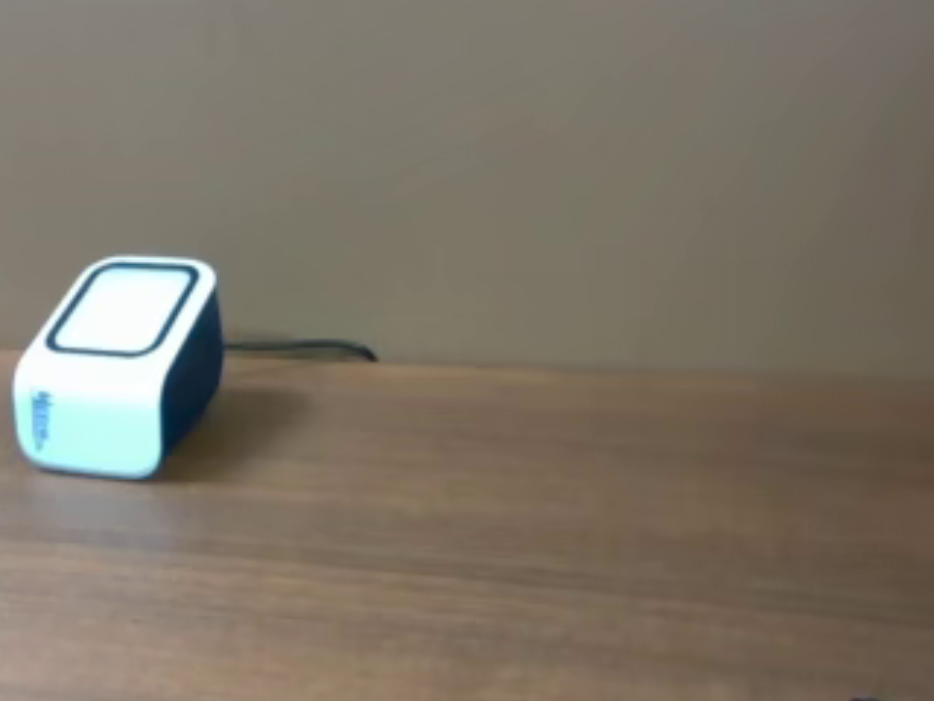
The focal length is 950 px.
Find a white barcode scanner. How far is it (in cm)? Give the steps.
Pixel: (121, 366)
Endpoints: (18, 368), (220, 368)
Size in pixels = 220 - 18 = 202 px
True size ≈ 11.1 cm
Depth = focal length × true size / size in pixels = 950 × 11.1 / 202 = 52.2 cm
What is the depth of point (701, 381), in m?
0.593
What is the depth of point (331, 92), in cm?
57.1
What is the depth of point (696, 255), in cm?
57.6
